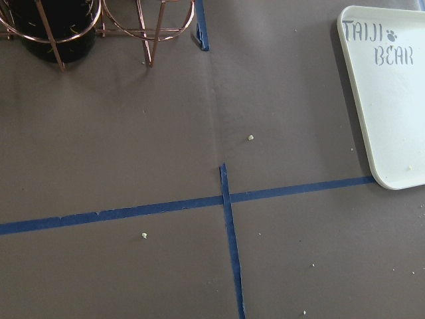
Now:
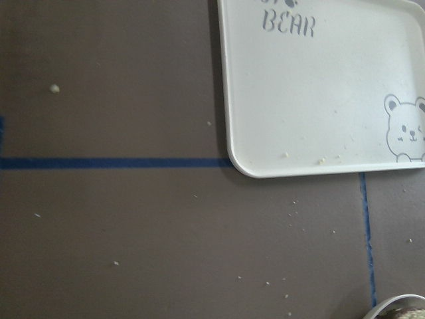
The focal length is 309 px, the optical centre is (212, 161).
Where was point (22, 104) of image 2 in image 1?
[233, 152]
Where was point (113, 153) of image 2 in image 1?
[295, 181]
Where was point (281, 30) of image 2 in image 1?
[389, 63]
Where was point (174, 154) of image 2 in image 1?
[334, 176]
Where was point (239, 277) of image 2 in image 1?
[393, 270]
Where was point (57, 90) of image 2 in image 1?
[252, 138]
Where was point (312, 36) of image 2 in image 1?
[412, 64]
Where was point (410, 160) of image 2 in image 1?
out of view
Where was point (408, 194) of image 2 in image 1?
out of view
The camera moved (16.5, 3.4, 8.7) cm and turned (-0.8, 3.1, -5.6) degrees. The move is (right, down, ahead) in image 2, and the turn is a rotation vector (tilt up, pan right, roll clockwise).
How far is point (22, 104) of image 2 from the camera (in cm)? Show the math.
Same point in image 1: (233, 152)
Lens distortion: small
Corrected for the turn = (233, 152) rotated by (0.8, -3.1, 5.6) degrees = (217, 149)
Parallax in x = 217 - 22 = 195 px
Pixels from centre = 217 - 212 = 5 px
Depth = (focal length · move right - pixels from centre · move ahead) / parallax = (309 · 16.5 - 5 · 8.7) / 195 = (5098.5 - 43.5) / 195 = 5055 / 195 = 25.9 cm
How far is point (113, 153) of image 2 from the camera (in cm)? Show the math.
Same point in image 1: (295, 181)
Lens distortion: small
Corrected for the turn = (295, 181) rotated by (0.8, -3.1, 5.6) degrees = (275, 184)
Parallax in x = 275 - 113 = 162 px
Pixels from centre = 275 - 212 = 63 px
Depth = (focal length · move right - pixels from centre · move ahead) / parallax = (309 · 16.5 - 63 · 8.7) / 162 = (5098.5 - 548.1) / 162 = 4550.4 / 162 = 28.1 cm
